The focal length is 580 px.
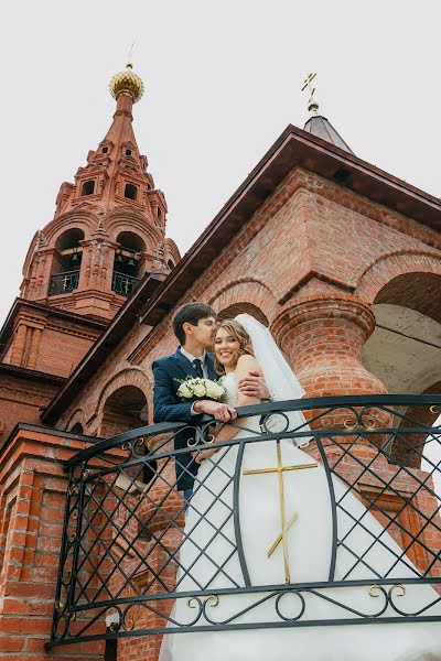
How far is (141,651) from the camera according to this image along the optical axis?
21.6 feet

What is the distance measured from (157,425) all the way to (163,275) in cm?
769

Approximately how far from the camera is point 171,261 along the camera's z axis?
21.6 m

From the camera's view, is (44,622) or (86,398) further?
(86,398)

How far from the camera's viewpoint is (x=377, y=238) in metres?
7.46

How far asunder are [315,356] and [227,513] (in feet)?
10.6

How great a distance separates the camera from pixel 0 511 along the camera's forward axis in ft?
11.2

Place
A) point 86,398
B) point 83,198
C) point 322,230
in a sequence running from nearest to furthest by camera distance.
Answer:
point 322,230
point 86,398
point 83,198

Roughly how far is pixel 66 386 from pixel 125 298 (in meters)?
6.88

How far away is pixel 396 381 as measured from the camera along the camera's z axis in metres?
11.2

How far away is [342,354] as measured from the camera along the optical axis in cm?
603

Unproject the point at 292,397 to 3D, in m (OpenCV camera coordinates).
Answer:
(0.46, 0.42, 3.67)

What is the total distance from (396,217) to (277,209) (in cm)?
168

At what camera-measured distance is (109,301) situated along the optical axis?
61.9 feet

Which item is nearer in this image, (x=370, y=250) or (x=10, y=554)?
(x=10, y=554)

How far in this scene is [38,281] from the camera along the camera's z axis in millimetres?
19938

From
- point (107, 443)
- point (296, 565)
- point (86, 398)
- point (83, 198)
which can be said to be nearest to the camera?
point (296, 565)

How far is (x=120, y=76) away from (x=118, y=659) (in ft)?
103

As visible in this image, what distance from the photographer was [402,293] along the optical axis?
26.3 feet

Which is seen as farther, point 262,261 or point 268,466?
point 262,261

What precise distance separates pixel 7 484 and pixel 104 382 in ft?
28.3

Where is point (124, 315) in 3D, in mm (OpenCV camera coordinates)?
(-1881, -290, 11234)

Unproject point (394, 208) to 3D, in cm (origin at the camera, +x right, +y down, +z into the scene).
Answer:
(236, -166, 784)
